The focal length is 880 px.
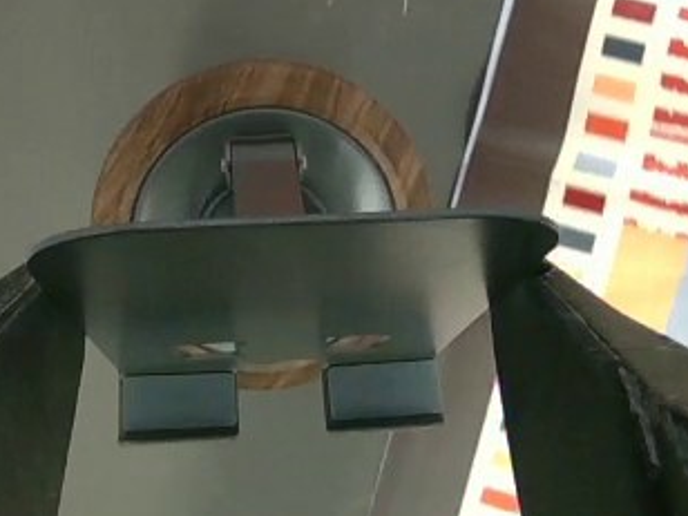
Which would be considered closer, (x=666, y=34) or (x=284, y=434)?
(x=666, y=34)

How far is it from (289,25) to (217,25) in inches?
1.04

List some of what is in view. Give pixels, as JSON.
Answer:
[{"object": "phone stand", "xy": [266, 179]}]

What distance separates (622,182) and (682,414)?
239mm

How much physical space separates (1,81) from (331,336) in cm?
23.1

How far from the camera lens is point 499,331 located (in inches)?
5.80

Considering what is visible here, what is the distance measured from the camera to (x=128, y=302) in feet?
0.402

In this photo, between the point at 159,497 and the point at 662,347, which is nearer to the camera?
the point at 662,347

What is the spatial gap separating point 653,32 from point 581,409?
0.760ft

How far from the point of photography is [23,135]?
0.323 meters

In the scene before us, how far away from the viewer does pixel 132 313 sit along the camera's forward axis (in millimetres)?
127

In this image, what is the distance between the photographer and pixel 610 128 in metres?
0.306

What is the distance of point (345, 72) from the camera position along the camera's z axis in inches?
12.24

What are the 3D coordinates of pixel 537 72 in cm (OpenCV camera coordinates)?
(6.7, -6.5, 30.5)

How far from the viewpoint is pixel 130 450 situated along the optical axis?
0.338 metres

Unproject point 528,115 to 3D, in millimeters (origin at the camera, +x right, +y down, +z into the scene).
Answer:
(64, -50, 307)

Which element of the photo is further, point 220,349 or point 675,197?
point 675,197

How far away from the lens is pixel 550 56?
304 millimetres
